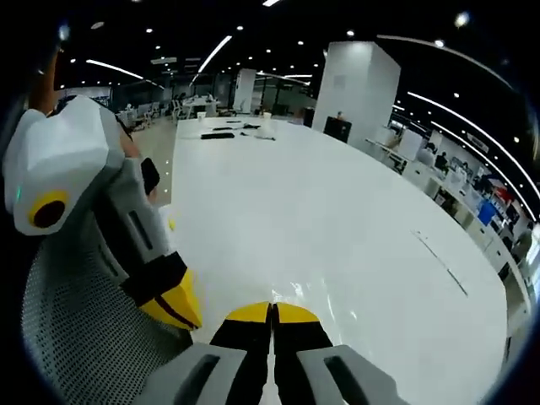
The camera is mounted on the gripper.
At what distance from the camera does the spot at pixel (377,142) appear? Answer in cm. 195.3 cm
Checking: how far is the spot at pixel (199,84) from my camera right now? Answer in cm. 427.1 cm
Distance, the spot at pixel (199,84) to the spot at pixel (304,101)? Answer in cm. 339.8 cm
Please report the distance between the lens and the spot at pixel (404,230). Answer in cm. 40.6 cm
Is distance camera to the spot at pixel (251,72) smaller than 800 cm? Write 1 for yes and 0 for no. 1
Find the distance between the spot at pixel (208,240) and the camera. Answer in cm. 28.3 cm
